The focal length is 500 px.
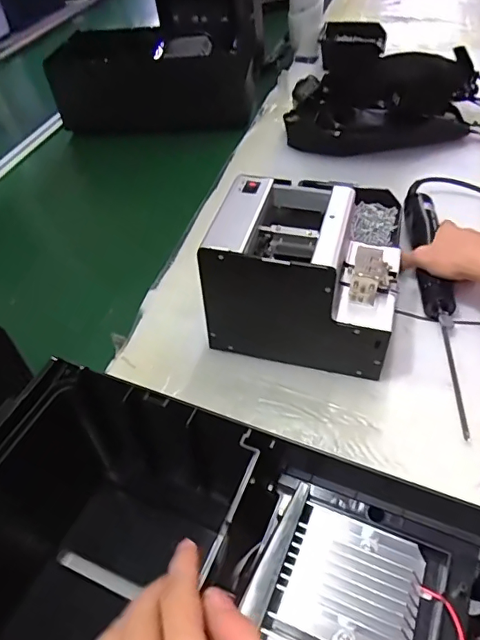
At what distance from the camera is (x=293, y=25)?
3.672 ft

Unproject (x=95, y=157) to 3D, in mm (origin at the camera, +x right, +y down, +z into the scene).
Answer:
(-309, -349, 1073)

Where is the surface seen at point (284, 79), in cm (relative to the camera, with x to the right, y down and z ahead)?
(8.3, -44.8, 93.0)

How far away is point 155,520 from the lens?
41.9 centimetres

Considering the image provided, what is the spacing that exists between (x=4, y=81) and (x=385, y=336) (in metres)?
1.50

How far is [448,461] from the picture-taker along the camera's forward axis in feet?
1.46

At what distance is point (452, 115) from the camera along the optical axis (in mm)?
854

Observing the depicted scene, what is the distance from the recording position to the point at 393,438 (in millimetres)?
460

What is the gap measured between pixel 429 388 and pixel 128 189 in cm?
89.2

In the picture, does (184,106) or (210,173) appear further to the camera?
(210,173)

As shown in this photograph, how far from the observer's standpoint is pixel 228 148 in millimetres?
948

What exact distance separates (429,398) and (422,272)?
0.487ft

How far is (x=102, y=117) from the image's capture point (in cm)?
93.5

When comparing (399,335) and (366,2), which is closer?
(399,335)

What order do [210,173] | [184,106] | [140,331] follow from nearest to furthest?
1. [140,331]
2. [184,106]
3. [210,173]

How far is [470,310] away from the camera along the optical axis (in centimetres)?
56.2

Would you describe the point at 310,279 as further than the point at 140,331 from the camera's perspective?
No

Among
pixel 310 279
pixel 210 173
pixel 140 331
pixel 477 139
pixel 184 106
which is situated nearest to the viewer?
pixel 310 279

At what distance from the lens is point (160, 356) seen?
1.777ft

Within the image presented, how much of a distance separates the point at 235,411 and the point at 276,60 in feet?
3.07

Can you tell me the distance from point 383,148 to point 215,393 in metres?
0.51

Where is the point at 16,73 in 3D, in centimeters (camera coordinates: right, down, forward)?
(-66.6, -73.5, 149.0)

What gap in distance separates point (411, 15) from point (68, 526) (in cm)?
138.3
